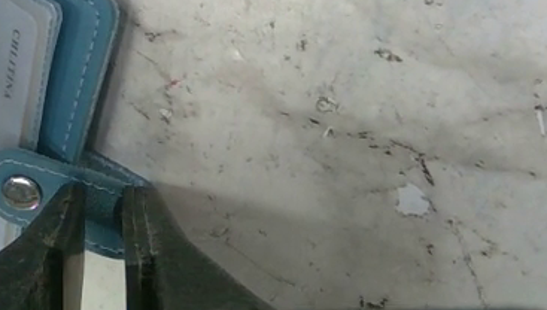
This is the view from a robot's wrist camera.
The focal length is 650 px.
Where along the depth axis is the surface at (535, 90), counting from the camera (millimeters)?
approx. 109 mm
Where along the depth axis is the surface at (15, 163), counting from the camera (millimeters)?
approx. 144 mm
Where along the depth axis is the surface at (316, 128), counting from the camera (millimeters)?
approx. 126 mm
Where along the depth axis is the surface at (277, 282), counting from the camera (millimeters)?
approx. 143 mm
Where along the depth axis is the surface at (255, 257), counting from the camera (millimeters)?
approx. 143 mm
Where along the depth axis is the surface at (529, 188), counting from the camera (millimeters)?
approx. 115 mm
